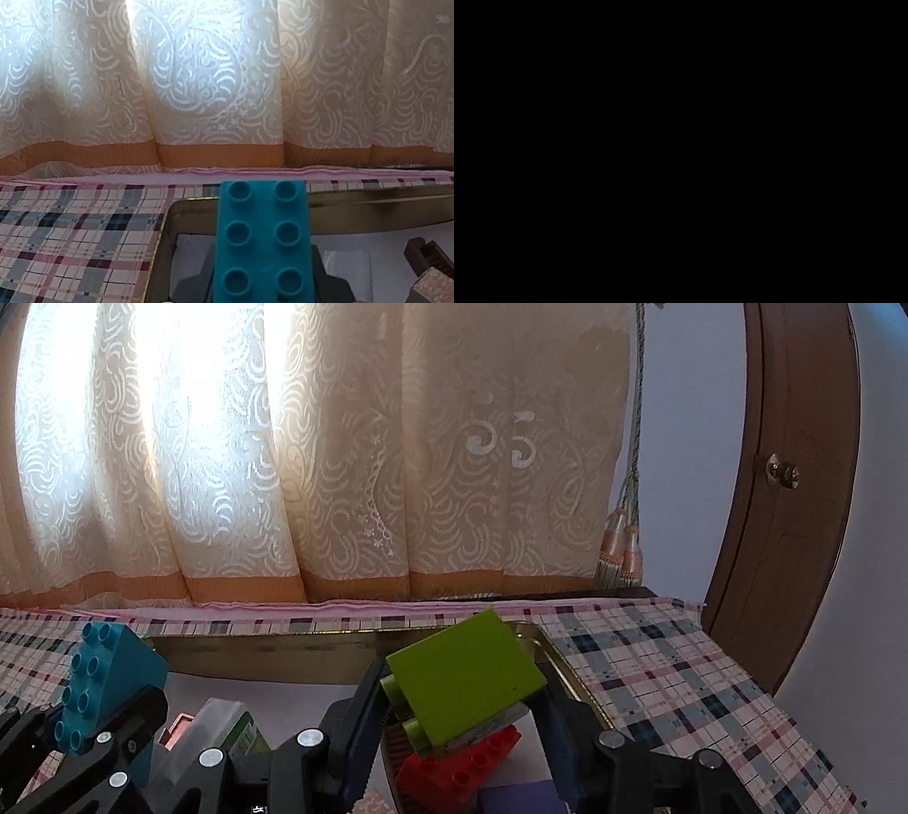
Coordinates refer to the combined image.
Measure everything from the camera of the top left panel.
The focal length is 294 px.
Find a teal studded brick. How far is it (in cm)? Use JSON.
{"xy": [263, 268], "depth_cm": 8.7}
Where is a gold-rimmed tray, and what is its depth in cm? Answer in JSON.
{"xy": [391, 199], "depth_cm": 22.4}
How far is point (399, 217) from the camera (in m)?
0.23
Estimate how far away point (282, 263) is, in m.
0.09
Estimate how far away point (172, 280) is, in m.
0.18
